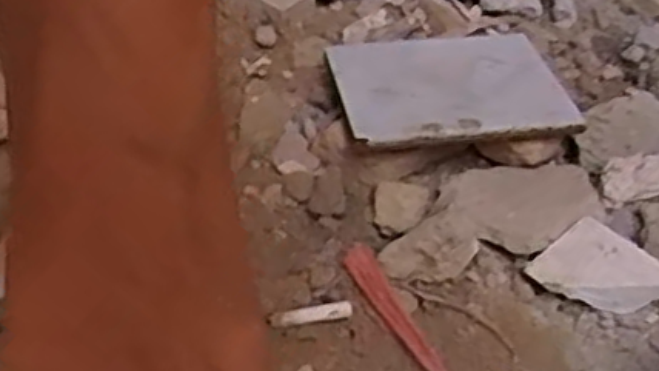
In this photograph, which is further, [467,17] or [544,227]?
[467,17]

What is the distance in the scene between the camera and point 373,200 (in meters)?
0.46

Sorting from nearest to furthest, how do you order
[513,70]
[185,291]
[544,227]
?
[185,291] → [544,227] → [513,70]

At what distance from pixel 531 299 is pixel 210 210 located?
0.792 ft

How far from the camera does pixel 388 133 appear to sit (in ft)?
1.46

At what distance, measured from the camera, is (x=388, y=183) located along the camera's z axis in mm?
461

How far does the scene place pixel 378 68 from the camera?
19.00 inches

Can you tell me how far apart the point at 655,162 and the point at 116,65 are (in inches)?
13.41

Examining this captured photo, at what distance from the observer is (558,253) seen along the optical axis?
428 millimetres

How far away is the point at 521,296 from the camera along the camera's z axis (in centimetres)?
42.7

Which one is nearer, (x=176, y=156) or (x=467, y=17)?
(x=176, y=156)

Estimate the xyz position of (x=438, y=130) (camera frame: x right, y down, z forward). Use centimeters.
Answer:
(5.2, -2.7, 45.2)

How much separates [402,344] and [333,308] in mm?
33

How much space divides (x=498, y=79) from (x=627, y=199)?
90 mm

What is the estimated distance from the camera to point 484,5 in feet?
1.92

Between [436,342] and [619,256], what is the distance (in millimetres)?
91

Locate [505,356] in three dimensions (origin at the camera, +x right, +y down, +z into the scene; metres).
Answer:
(0.074, 0.072, 0.398)

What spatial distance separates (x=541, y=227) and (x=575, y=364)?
6.8 cm

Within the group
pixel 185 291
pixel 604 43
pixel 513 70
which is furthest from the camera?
pixel 604 43

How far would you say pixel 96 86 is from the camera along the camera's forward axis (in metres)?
0.21

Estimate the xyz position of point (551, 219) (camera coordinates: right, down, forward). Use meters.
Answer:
(0.103, 0.016, 0.439)

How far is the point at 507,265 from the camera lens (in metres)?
0.44

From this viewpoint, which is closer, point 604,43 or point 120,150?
point 120,150
